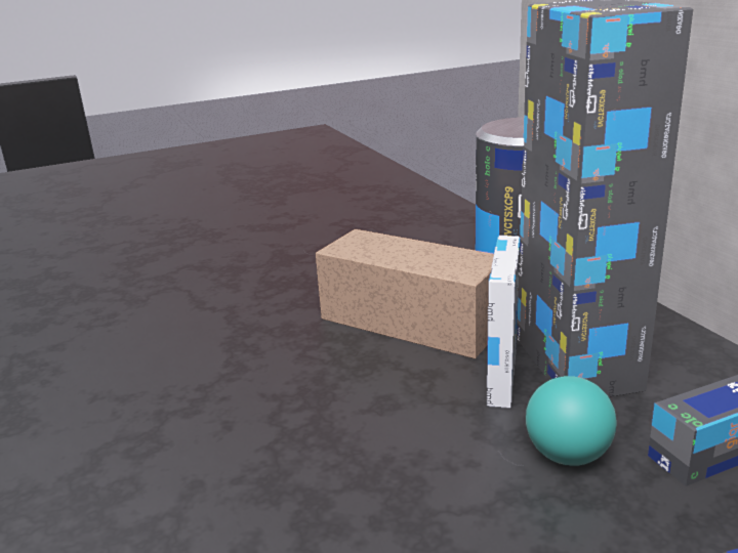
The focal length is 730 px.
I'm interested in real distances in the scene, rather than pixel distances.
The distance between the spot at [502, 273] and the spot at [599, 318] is 57 mm.
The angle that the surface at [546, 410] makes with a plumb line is 38°.
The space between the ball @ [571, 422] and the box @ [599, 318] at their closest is 23 mm.
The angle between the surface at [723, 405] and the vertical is 90°.
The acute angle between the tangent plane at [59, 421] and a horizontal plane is 0°.
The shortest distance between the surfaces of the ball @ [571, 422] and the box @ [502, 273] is 26 mm.
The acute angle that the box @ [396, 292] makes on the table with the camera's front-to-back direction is 56°.
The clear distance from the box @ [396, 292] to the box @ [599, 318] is 13 mm.
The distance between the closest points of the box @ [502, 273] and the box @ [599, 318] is 6 mm.
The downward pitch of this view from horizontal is 25°.
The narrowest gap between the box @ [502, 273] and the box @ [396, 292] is 7 mm.
